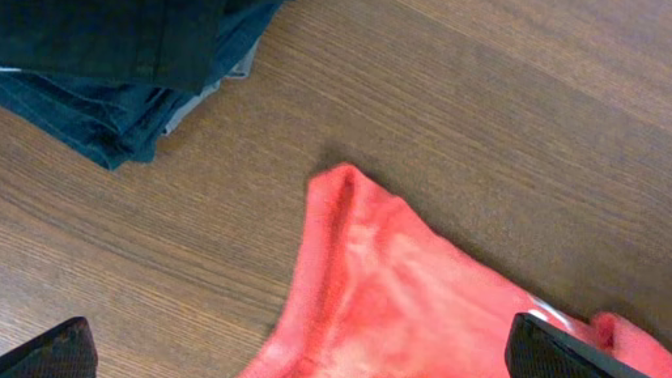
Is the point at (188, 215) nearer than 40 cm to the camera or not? Yes
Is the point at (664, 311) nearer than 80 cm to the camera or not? Yes
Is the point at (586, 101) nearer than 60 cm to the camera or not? Yes
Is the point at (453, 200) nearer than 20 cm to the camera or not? No
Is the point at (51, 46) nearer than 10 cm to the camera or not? No
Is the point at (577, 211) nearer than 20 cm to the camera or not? No
